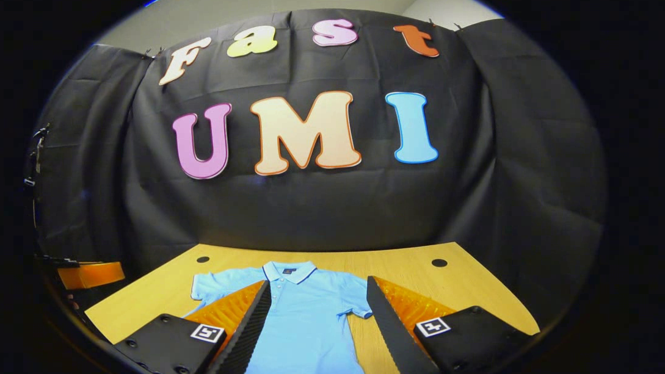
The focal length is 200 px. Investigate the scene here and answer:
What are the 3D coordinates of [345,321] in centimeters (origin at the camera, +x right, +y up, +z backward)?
(3.4, -31.9, -31.7)

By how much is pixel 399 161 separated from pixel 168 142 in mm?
904

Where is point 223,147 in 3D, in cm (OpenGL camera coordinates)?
(-38.0, 16.4, -59.8)

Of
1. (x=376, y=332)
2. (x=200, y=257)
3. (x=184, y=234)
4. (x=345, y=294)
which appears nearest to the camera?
(x=376, y=332)

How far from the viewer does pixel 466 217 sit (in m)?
0.675

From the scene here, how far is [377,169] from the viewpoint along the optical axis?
0.640 m

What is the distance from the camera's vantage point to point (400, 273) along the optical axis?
49.4 centimetres

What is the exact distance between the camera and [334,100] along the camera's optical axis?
0.614 metres

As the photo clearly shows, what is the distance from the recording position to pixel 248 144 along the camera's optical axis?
615mm

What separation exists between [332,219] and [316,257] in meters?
0.158

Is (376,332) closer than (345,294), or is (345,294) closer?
(376,332)

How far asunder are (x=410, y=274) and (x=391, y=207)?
26.7 centimetres

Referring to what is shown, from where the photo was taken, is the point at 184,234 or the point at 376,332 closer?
the point at 376,332

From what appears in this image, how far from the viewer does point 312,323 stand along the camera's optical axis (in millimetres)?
315

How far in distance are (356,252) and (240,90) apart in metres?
0.796

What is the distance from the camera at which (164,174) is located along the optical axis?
0.588m

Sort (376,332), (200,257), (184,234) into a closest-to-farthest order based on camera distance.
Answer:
(376,332)
(200,257)
(184,234)

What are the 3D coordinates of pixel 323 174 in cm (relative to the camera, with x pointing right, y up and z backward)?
(-2.7, 4.8, -63.7)

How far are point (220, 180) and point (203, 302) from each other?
47.4cm

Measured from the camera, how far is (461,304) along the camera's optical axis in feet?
0.995

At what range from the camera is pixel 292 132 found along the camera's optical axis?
61.7 cm

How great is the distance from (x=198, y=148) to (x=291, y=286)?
632 millimetres
